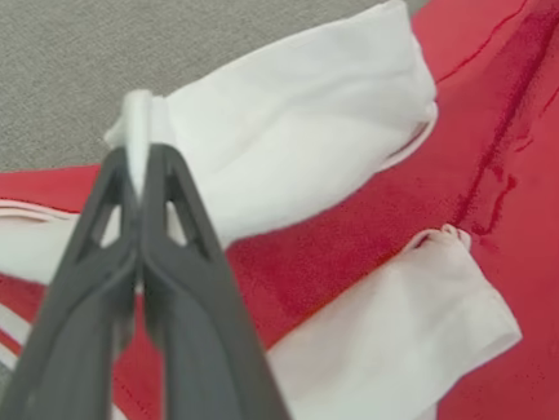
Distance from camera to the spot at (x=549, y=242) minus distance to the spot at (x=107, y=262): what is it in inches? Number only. 7.7
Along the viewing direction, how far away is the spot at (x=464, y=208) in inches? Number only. 10.9
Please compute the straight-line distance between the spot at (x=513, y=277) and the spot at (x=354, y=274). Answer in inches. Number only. 2.3
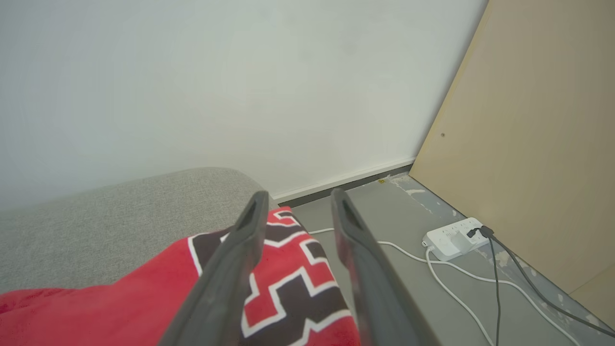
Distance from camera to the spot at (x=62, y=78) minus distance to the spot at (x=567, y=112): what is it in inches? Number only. -6.7
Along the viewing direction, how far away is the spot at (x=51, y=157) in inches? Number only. 14.2
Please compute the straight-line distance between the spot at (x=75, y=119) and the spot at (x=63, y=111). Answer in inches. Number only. 0.7
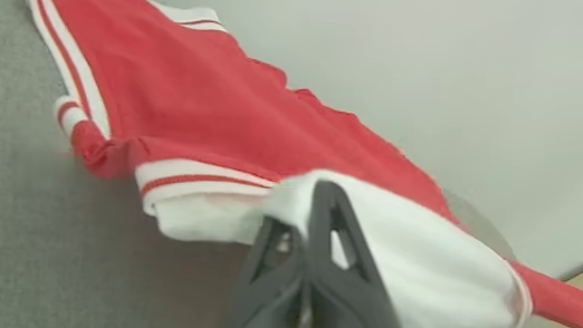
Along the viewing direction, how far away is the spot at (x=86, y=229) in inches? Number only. 8.6
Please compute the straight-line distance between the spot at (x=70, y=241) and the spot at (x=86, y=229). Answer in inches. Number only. 0.4
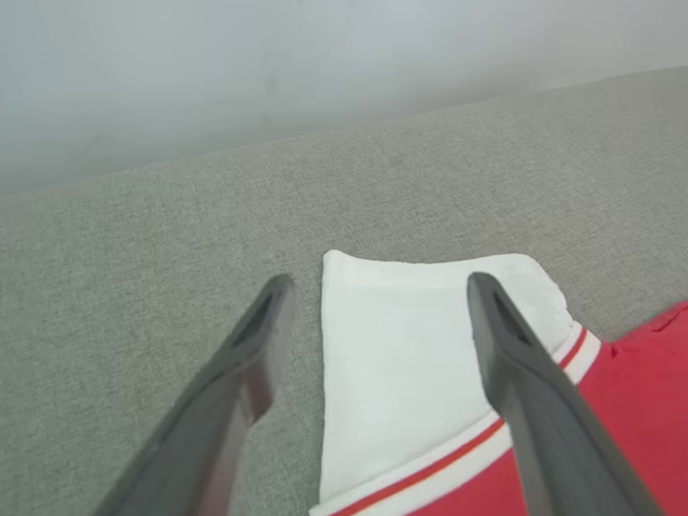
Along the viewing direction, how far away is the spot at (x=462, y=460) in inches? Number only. 7.4
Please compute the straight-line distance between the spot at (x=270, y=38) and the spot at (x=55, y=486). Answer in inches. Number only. 14.5
